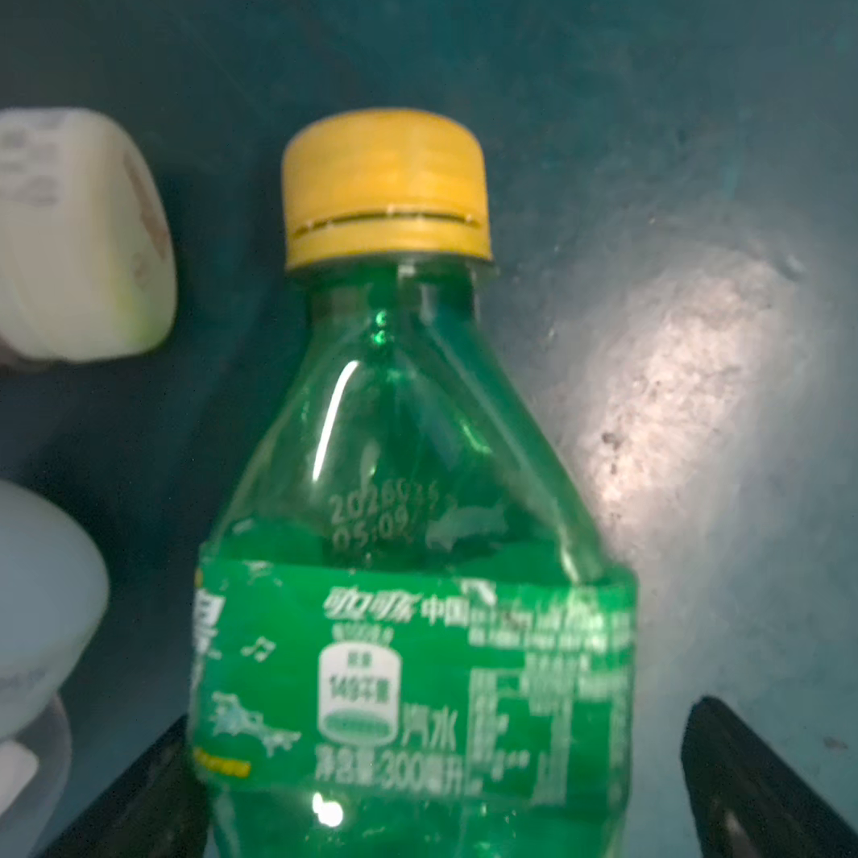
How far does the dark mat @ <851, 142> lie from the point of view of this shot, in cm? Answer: 10.0 cm
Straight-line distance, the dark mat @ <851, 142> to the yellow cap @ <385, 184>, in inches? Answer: 3.5 in
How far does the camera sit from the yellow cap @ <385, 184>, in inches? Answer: 3.1 in
